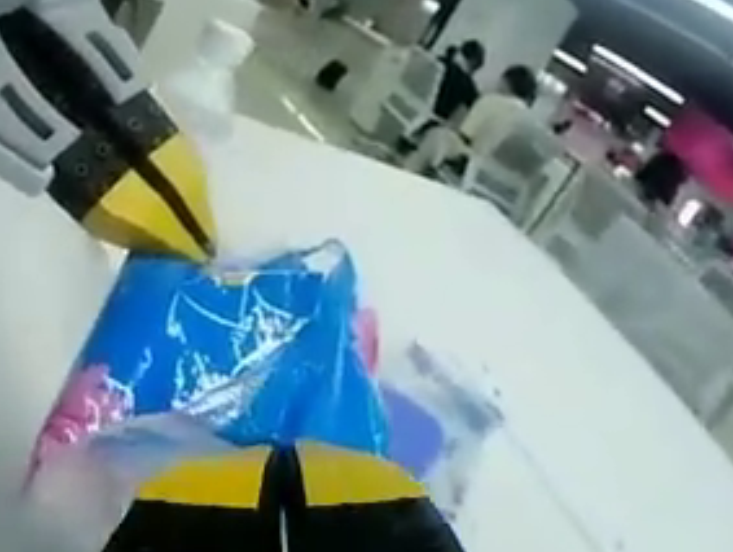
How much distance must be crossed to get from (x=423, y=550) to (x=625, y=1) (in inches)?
207.84

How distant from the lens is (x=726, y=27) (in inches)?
132.24

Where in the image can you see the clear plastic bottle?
[203, 81]

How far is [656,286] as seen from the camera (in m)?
1.162

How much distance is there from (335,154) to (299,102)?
11.155ft

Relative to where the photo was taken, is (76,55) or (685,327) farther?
(685,327)

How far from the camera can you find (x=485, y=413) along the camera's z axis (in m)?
0.427

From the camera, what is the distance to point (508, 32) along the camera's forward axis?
4.525m

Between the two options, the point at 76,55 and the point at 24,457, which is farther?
the point at 24,457

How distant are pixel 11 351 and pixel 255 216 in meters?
0.310

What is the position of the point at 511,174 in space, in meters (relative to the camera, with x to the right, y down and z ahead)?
(0.833, -0.550, 3.018)

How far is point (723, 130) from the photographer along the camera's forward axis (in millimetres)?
2848

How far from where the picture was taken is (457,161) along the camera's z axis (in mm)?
3157

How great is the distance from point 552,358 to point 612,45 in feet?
15.646

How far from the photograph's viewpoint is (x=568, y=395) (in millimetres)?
616

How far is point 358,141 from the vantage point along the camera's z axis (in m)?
3.889

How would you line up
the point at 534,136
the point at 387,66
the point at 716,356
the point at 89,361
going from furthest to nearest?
the point at 387,66, the point at 534,136, the point at 716,356, the point at 89,361

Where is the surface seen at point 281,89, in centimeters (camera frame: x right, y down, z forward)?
(-64.0, -143.4, 403.4)
